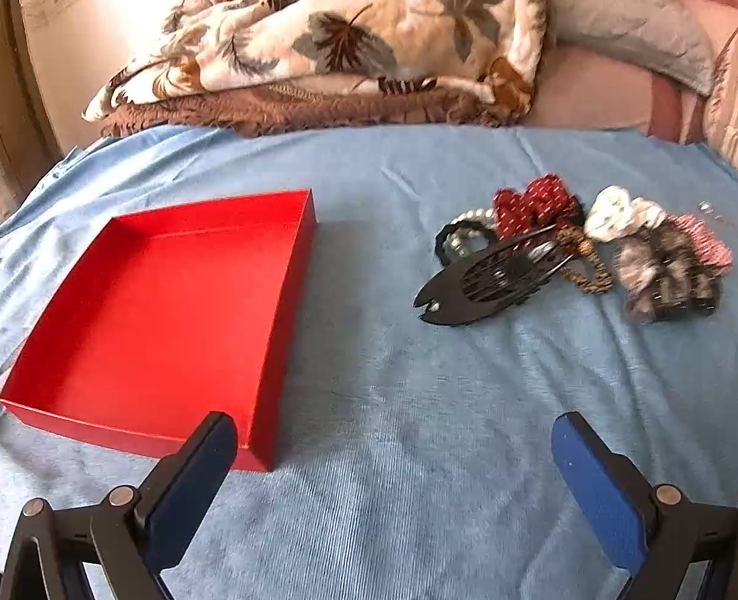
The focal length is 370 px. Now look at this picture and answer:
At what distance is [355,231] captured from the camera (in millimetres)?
330

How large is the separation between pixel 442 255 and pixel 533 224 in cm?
7.9

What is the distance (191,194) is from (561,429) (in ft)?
1.485

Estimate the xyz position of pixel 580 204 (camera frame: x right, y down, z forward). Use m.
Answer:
(0.191, -0.088, 0.291)

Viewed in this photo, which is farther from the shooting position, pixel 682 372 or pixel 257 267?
pixel 257 267

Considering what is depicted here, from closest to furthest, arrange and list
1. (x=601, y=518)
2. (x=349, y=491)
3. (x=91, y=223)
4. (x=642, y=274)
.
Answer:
(x=601, y=518)
(x=349, y=491)
(x=642, y=274)
(x=91, y=223)

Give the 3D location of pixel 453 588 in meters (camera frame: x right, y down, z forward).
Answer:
(0.036, 0.133, 0.130)

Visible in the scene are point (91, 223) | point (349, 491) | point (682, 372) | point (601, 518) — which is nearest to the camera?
point (601, 518)

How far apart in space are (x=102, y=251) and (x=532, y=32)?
603 millimetres

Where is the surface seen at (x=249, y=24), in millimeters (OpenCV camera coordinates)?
(-205, -452, 466)

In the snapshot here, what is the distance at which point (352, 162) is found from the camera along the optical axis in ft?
1.405

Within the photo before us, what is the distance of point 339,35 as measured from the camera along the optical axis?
424mm

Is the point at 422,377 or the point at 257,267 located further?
the point at 257,267

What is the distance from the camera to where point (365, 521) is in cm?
15.9

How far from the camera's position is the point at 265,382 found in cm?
18.8

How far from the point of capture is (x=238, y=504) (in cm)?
16.7

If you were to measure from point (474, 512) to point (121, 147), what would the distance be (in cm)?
73.5

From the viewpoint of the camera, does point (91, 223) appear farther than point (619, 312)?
Yes

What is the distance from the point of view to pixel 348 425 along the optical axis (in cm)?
20.0

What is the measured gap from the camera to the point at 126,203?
1.375ft

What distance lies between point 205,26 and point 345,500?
2.350 feet

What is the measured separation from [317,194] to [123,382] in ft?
0.865

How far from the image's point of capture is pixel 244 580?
13.7cm
